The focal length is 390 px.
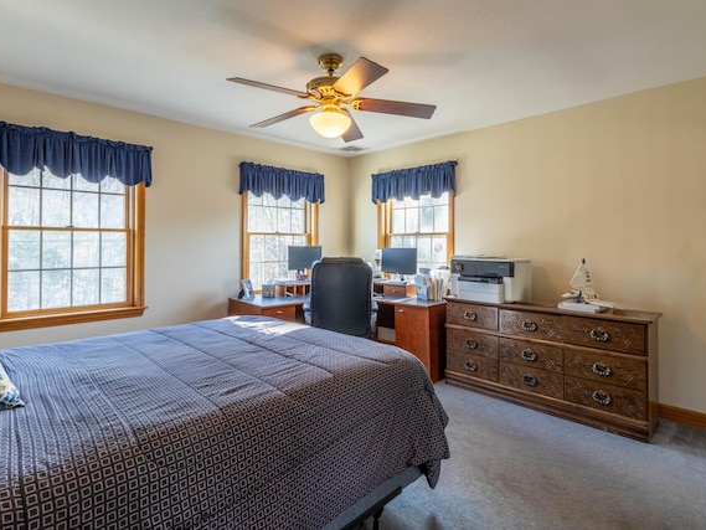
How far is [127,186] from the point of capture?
12.1ft

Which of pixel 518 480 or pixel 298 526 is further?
pixel 518 480

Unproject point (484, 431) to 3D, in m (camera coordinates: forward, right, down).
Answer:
(2.73, 0.93, 1.17)

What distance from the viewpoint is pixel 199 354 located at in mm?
1960

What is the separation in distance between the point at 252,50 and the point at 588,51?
83.4 inches

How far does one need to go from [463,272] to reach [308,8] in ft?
7.86

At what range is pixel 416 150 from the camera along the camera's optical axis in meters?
4.58

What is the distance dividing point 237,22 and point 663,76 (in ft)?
9.55

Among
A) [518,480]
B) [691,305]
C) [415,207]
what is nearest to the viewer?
[518,480]

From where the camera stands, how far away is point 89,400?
1415 millimetres

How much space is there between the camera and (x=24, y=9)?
2119 millimetres

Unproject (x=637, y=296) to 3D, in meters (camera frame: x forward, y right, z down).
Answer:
(3.03, 2.25, 0.25)

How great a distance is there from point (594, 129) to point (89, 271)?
177 inches

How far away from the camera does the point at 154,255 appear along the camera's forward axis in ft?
12.3

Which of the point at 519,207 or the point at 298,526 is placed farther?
the point at 519,207

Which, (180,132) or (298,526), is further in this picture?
(180,132)

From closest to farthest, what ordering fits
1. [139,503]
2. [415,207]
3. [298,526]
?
1. [139,503]
2. [298,526]
3. [415,207]

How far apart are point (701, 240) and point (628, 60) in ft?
4.51

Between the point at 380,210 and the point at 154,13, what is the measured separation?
3268mm

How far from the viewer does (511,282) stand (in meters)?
3.28

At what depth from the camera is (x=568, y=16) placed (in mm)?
2057

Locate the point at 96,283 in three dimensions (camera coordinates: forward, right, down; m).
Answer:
(3.53, -2.26, 0.16)

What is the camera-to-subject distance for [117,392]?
1.48m
